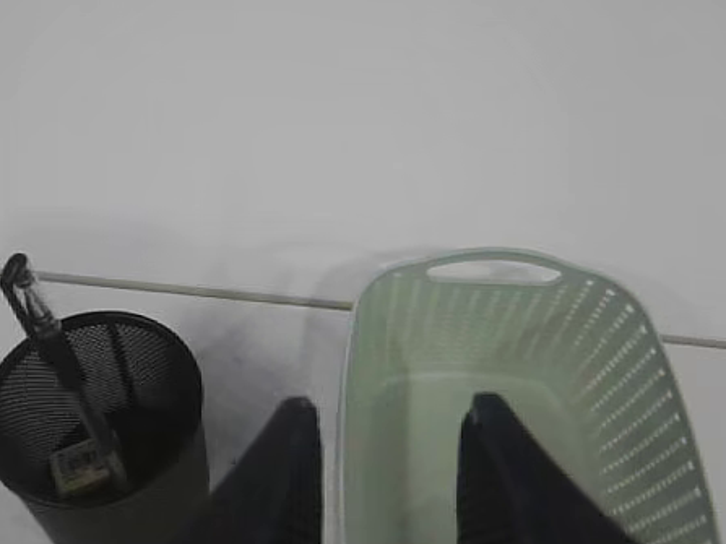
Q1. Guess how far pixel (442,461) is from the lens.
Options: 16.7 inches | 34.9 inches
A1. 16.7 inches

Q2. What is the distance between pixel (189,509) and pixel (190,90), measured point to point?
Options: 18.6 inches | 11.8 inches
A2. 11.8 inches

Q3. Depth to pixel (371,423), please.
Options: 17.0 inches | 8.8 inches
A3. 17.0 inches

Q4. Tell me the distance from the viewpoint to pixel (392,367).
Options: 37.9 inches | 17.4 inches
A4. 17.4 inches

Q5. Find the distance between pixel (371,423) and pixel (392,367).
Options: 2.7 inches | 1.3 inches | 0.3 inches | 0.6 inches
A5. 1.3 inches

